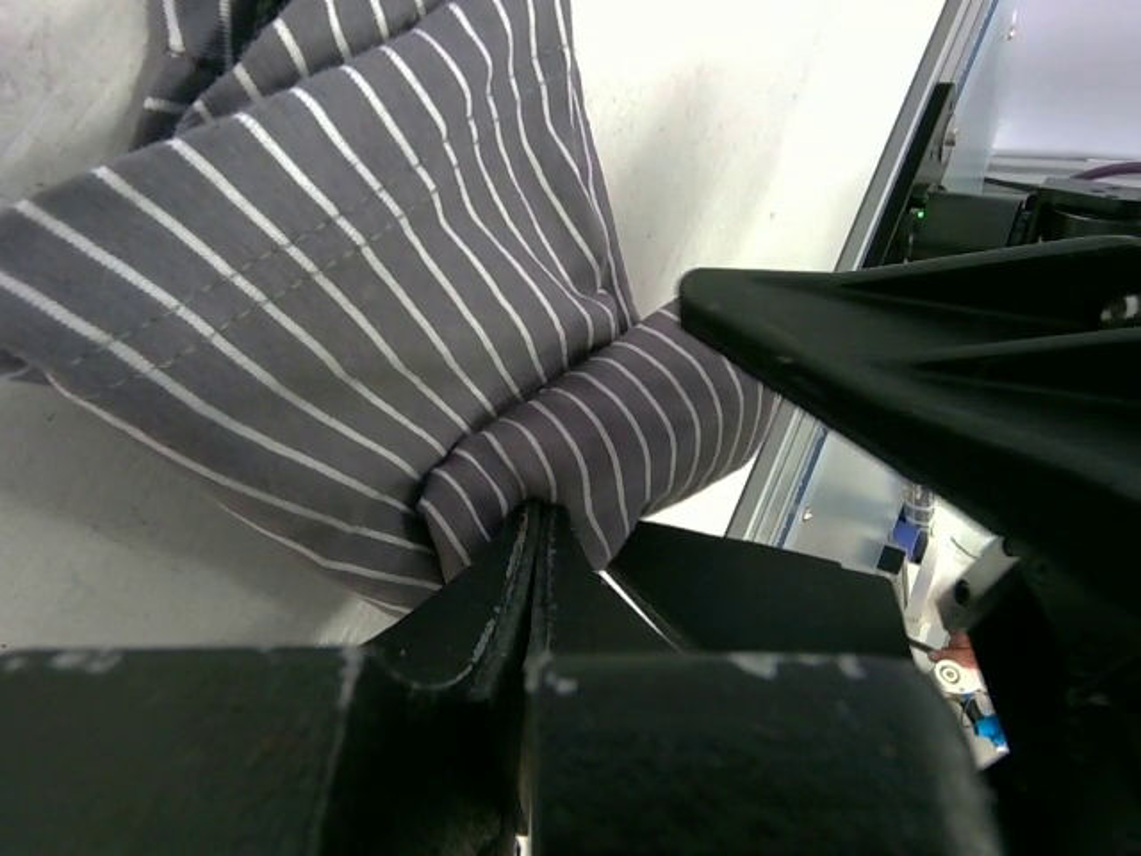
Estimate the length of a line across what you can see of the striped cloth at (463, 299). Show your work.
Actual size ~ 13.0 cm
Opposite edges: (152, 91), (722, 473)
Size in pixels = sqrt((722 - 152)**2 + (473 - 91)**2) = 686 px
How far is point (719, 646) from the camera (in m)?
0.152
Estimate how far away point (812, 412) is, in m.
0.109
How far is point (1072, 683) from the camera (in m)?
0.127
